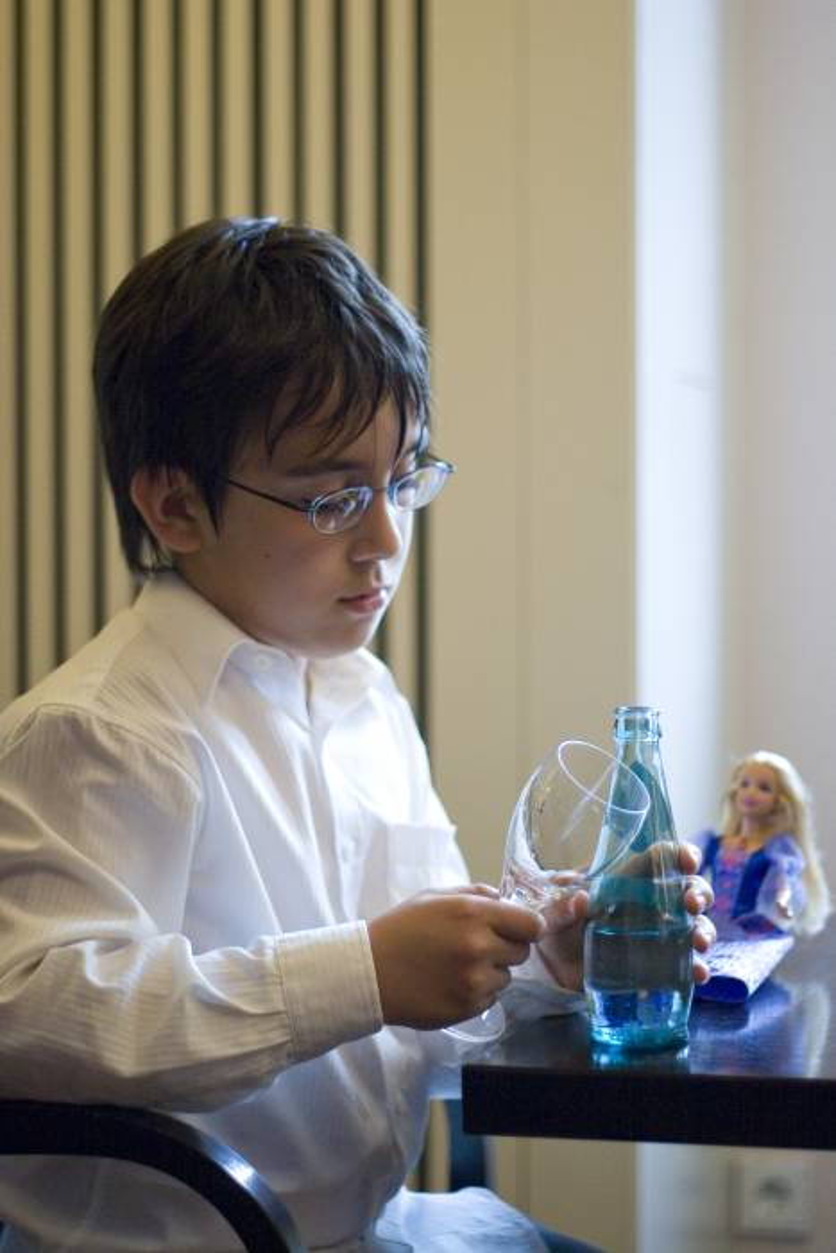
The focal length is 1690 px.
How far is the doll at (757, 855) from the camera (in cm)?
149.1
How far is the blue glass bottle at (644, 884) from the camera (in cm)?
104.4
